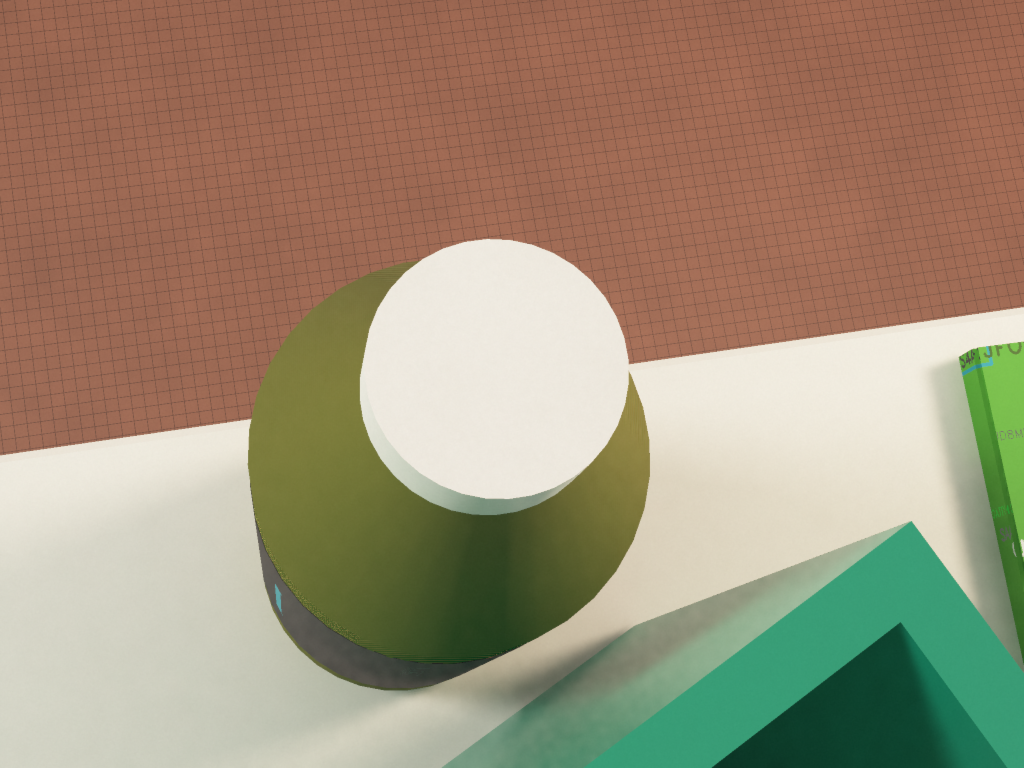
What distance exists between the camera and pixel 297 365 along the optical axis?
0.23 metres

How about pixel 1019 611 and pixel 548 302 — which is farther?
pixel 1019 611

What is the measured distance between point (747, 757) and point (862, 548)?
10.9cm

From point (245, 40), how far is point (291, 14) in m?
0.04

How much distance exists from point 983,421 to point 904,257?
2.661 feet

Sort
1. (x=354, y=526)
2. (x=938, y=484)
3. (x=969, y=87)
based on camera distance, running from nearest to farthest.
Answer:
(x=354, y=526)
(x=938, y=484)
(x=969, y=87)

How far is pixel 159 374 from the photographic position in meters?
1.09

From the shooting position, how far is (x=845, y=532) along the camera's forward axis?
38.1cm

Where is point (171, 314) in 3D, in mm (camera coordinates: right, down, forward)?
(-221, -45, 1098)

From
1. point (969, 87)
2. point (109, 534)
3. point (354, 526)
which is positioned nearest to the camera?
point (354, 526)

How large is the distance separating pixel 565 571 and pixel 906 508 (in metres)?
0.17

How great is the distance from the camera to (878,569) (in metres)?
0.20

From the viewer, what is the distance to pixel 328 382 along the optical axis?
22.0cm

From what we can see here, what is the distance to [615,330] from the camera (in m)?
0.19

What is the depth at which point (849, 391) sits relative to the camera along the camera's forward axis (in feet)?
1.27

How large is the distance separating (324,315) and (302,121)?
921mm

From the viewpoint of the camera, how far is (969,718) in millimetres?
201

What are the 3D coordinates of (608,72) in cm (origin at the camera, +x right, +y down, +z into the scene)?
(6.7, -21.6, 117.4)

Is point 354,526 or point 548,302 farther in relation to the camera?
point 354,526

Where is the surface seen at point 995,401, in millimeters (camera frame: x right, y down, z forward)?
(109, 4, 382)

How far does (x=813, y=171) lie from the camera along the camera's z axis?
1178 mm

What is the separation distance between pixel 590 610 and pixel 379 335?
0.627 ft

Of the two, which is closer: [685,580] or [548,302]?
[548,302]
